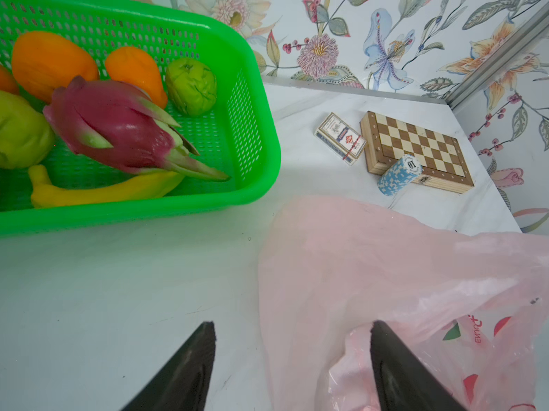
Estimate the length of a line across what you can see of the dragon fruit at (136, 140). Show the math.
Actual size ≈ 7.8 cm
Opposite edges: (125, 171), (151, 101)
Size in pixels = √((151 - 125)² + (171 - 101)²) = 75 px
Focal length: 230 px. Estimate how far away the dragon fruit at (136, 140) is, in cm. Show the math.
Depth = focal length · actual size / size in pixels = 230 · 7.8 / 75 = 23.9 cm
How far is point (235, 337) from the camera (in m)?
0.264
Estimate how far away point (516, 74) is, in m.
0.575
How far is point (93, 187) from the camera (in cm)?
27.5
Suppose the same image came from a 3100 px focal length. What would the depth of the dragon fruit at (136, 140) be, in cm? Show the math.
Depth = focal length · actual size / size in pixels = 3100 · 7.8 / 75 = 322.4 cm
